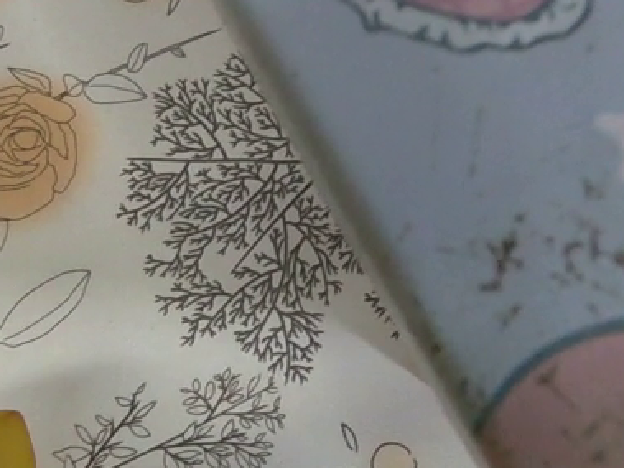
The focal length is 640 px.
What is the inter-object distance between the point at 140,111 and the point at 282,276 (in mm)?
41

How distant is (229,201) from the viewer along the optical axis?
11.7 cm

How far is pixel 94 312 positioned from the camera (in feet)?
0.383

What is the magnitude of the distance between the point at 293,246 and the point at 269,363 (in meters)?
0.021

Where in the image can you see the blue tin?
[570, 135]

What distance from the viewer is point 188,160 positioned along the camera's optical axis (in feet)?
0.387

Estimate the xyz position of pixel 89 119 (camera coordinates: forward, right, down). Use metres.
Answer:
(0.120, -0.042, -0.022)

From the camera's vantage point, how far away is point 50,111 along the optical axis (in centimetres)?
12.1

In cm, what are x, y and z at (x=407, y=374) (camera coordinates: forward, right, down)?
(11.1, 1.6, 2.4)

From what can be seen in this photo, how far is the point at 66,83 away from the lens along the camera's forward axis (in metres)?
0.122

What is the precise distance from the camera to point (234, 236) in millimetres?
116

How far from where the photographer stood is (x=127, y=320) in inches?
4.57

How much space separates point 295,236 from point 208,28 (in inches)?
1.70

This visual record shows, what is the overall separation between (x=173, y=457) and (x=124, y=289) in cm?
3.1

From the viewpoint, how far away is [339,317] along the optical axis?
0.113 m
